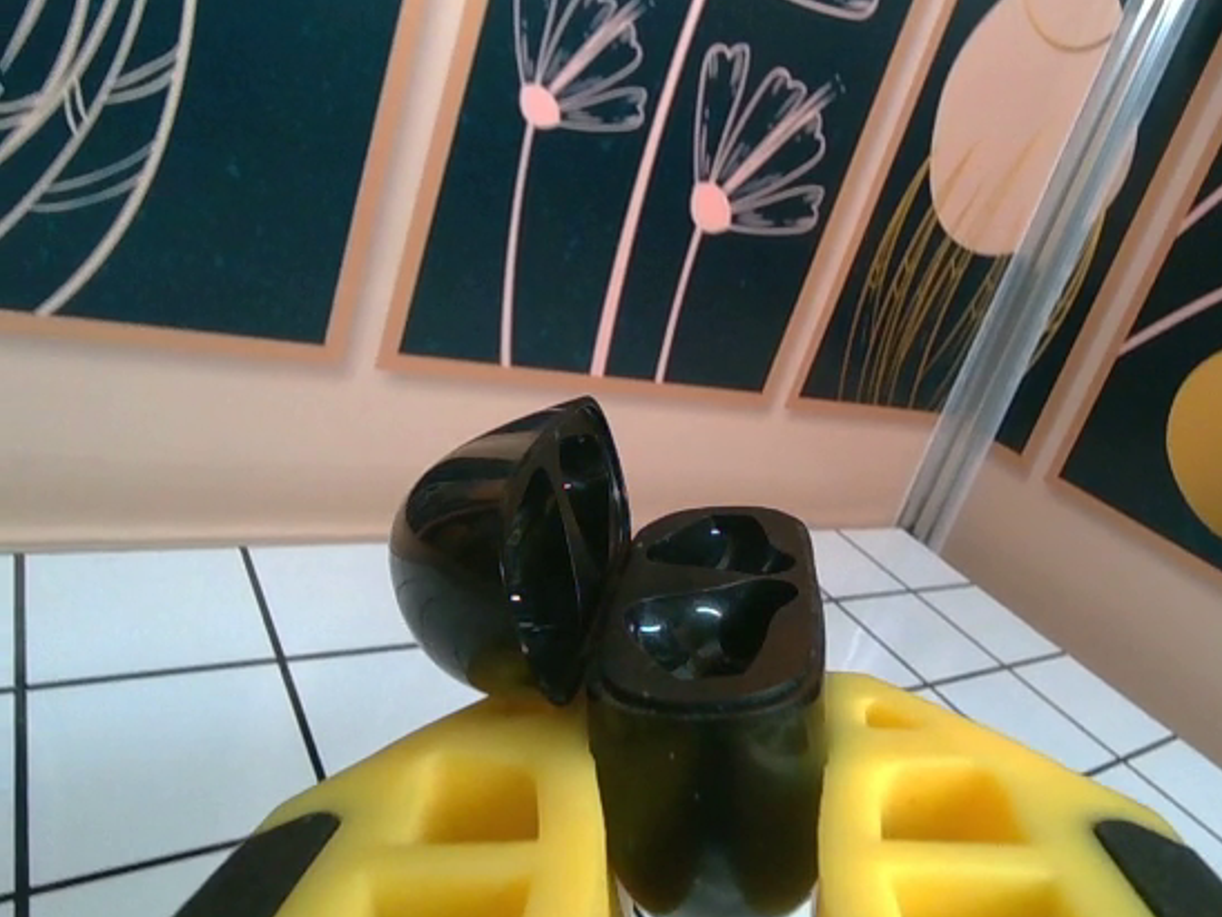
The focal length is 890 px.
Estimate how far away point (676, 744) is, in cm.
6.6
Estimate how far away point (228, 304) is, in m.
0.468
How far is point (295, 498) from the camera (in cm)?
53.3
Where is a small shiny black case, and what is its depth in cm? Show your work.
Pixel: (732, 844)
Endpoints: (590, 720), (822, 715)
Apparent size = √((822 − 590)² + (720 − 715)²) = 232 px
Actual size ≈ 1.9 cm
Distance = focal length × actual size / apparent size = 890 × 1.9 / 232 = 7.3 cm
